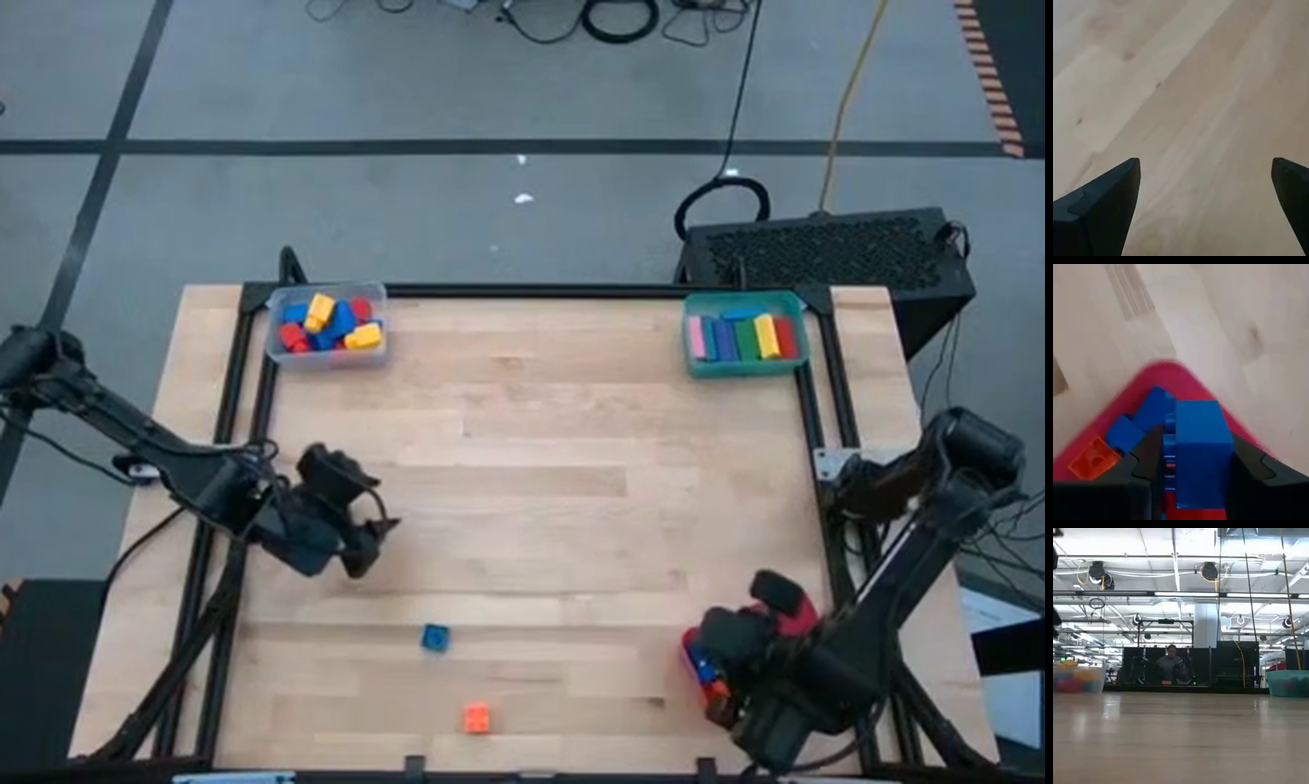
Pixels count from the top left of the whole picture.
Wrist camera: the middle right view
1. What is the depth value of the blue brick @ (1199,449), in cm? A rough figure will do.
8 cm
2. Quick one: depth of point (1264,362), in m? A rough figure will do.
0.21 m
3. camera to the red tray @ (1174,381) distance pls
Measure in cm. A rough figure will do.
20 cm
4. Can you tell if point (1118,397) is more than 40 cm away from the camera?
No
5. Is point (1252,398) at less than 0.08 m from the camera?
No
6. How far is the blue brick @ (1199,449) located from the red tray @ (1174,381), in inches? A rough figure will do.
5 in
